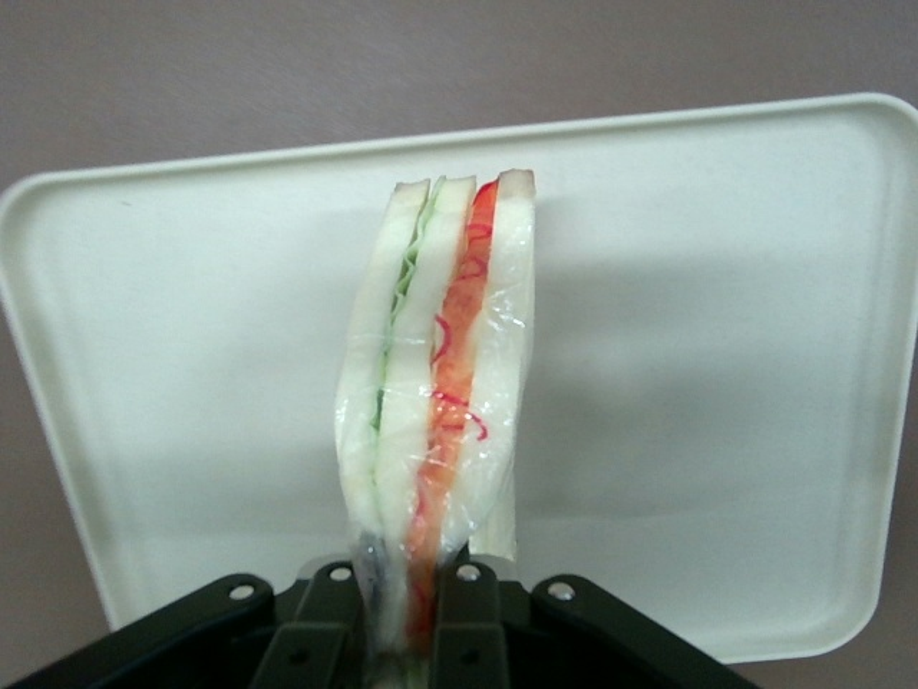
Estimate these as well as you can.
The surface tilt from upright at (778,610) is 90°.
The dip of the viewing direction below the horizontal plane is 75°.
